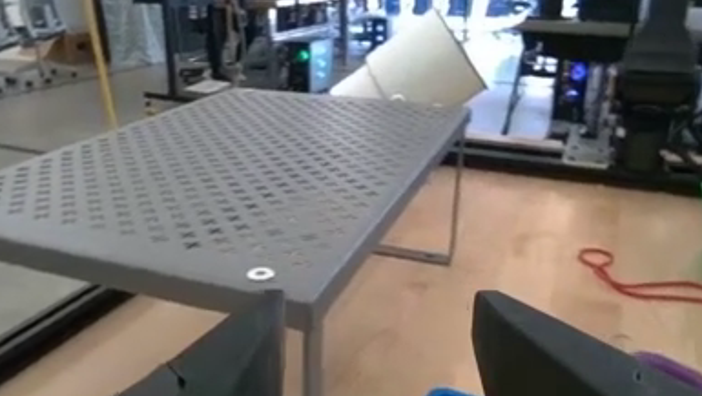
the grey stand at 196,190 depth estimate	28.9 centimetres
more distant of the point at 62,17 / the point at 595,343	the point at 62,17
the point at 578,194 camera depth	67.8 centimetres
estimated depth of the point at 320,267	21.2 centimetres
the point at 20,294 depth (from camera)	196.3 centimetres
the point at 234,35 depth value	479.0 centimetres
